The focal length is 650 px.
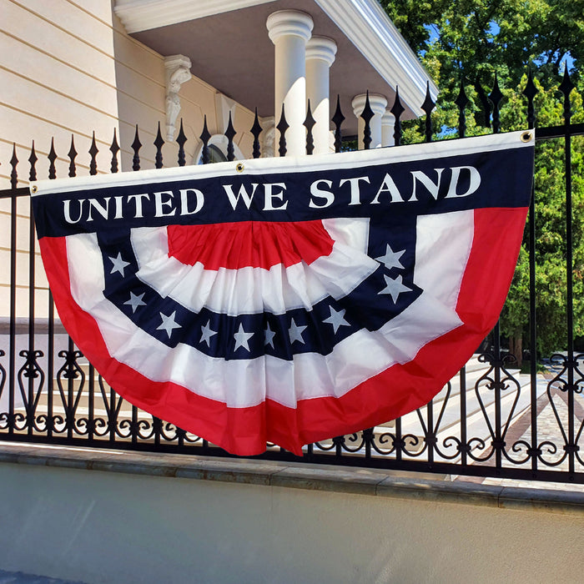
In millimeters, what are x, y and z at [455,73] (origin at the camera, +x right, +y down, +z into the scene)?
(6060, -8106, 24062)

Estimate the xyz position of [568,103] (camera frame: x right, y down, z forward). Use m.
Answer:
(1.33, -0.91, 3.12)

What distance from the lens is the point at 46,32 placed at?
7.20 m

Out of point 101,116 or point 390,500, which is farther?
point 101,116

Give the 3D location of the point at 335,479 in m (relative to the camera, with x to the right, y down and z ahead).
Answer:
(0.23, 0.98, 3.38)

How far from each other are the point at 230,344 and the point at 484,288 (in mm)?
1332

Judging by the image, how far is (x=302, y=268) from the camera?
3395 mm

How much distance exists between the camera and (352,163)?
3.35 meters

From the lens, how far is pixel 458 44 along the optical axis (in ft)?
80.2

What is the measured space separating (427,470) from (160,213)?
6.70 feet

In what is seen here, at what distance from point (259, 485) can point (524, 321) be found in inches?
509

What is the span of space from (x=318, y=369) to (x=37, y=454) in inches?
79.2

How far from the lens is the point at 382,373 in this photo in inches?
126

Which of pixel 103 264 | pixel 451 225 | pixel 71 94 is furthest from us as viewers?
pixel 71 94

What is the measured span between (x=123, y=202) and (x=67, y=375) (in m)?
1.14

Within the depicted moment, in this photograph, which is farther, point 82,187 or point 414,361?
point 82,187

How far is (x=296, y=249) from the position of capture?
342 centimetres

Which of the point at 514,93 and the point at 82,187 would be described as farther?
the point at 514,93

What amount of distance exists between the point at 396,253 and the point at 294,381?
0.84 m

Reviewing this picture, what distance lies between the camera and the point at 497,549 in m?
3.11

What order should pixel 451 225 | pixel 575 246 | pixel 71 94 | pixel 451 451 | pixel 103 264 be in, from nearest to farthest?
pixel 451 225
pixel 103 264
pixel 451 451
pixel 71 94
pixel 575 246

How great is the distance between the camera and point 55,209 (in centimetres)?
403

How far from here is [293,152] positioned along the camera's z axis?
8.01 meters
